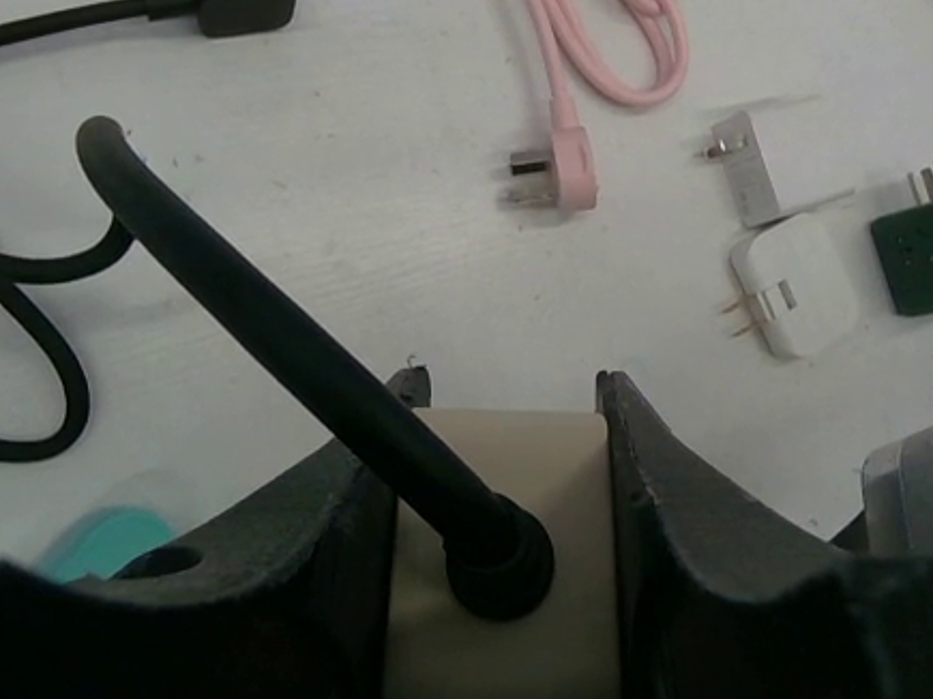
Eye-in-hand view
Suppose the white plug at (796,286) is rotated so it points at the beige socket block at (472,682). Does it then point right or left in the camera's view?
left
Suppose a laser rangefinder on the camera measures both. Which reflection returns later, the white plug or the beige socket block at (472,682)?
the white plug
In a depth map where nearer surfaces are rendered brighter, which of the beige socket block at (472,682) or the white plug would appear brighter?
the beige socket block
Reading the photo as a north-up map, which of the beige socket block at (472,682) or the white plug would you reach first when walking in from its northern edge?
the white plug
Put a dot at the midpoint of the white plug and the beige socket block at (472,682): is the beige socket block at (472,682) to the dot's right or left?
left
